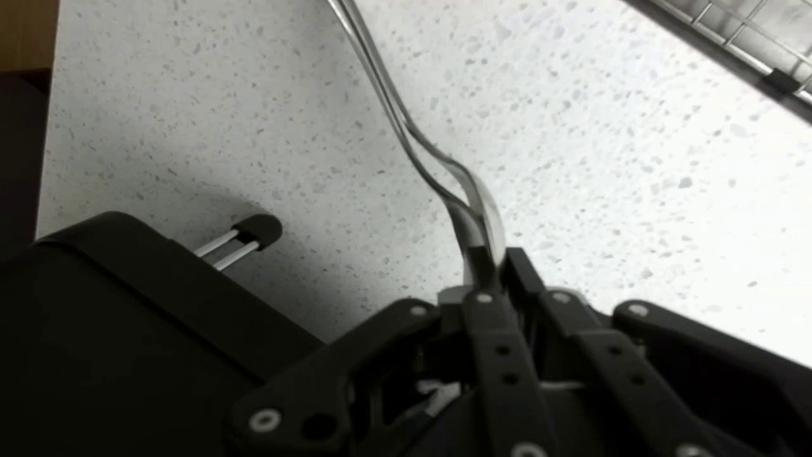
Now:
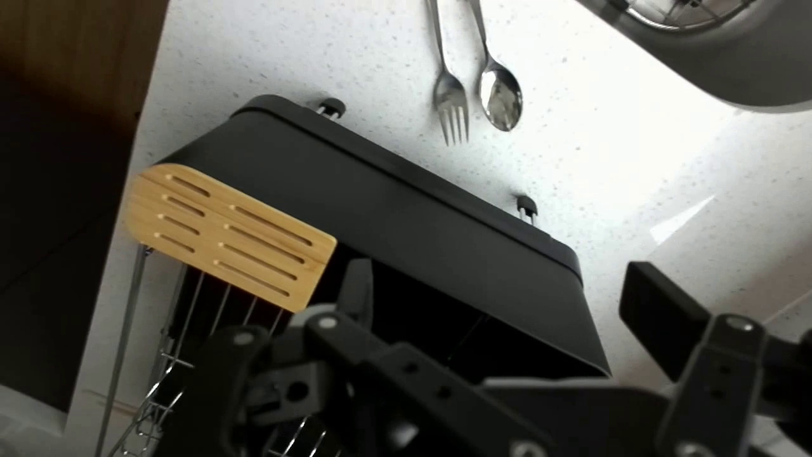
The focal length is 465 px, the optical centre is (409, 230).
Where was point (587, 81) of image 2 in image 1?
[733, 229]
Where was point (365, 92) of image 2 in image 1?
[314, 209]
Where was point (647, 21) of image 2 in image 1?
out of view
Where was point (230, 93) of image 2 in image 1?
[133, 193]
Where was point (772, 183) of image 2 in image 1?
out of view
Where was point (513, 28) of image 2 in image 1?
[574, 118]
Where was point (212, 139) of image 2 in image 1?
out of view
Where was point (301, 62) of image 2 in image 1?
[220, 155]
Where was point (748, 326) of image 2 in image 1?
on the gripper
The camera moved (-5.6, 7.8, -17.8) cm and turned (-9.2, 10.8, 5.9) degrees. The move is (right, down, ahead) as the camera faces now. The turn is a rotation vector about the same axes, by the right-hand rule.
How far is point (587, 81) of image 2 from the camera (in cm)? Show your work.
Match in image 1: (733, 229)
Lens distortion: small
Without the rotation = (733, 229) rotated by (9.2, -10.8, -5.9) degrees = (616, 131)
Disparity in y = 131 − 81 = 50 px
Pixels from centre = 131 − 230 = -99 px
Depth = (focal length × move down − pixels from centre × move ahead) ÷ disparity = (465 × 7.8 − (-99) × (-17.8)) ÷ 50 = (3627 − 1762.2) ÷ 50 = 1864.8 ÷ 50 = 37.3 cm
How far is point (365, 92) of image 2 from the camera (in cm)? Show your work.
Match in image 1: (314, 209)
Lens distortion: small
Without the rotation = (314, 209) rotated by (9.2, -10.8, -5.9) degrees = (209, 145)
Disparity in x = 209 − 365 = -156 px
Pixels from centre = 209 − 409 = -200 px
Depth = (focal length × move right − pixels from centre × move ahead) ÷ disparity = (465 × (-5.6) − (-200) × (-17.8)) ÷ (-156) = (-2604 − 3560) ÷ (-156) = -6164 ÷ (-156) = 39.5 cm
